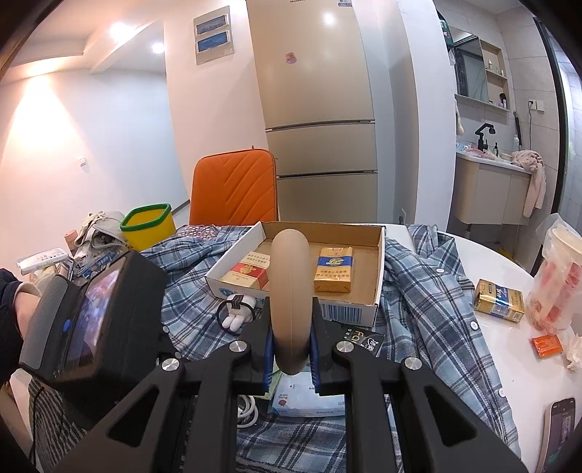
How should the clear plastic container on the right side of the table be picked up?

Gently, without squeezing it hard.

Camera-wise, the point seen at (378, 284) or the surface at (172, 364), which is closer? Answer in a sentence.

Weighing the point seen at (378, 284) against the surface at (172, 364) for camera distance, the nearer is the surface at (172, 364).

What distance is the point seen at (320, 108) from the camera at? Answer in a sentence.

The point seen at (320, 108) lies at roughly 869 millimetres from the camera.

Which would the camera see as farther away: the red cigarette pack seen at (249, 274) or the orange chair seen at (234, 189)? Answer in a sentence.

Measured from the camera, the farther of the red cigarette pack seen at (249, 274) and the orange chair seen at (234, 189) is the orange chair.

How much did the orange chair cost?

The photo can't show what the chair cost, so I can't tell.

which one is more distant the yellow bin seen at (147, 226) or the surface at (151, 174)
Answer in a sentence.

Between the yellow bin seen at (147, 226) and the surface at (151, 174), the greater distance from the camera belongs to the surface at (151, 174).

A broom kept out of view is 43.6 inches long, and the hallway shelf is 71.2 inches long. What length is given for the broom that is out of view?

The broom is given as 43.6 inches long.

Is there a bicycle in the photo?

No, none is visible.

